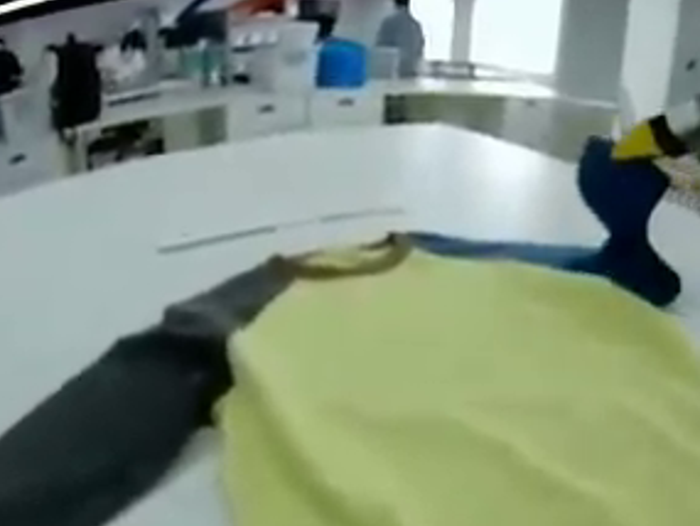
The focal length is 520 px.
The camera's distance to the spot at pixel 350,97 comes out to 251 centimetres.
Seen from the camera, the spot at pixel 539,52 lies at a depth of 475 centimetres.
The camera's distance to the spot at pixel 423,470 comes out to 23 centimetres.
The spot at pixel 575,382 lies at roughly 29 centimetres from the camera.
